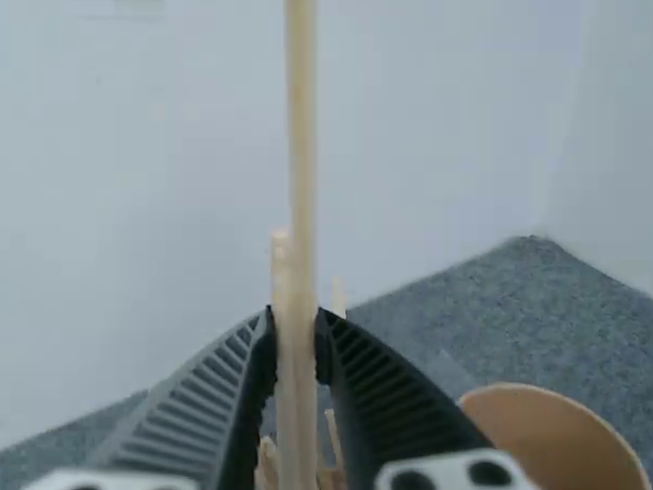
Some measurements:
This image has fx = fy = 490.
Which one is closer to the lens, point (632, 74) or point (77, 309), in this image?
point (77, 309)
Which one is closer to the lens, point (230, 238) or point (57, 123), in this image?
point (57, 123)
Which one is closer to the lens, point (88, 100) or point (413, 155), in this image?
point (88, 100)
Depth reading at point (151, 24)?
roughly 0.310 m
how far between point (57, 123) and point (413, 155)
roughly 0.329 m
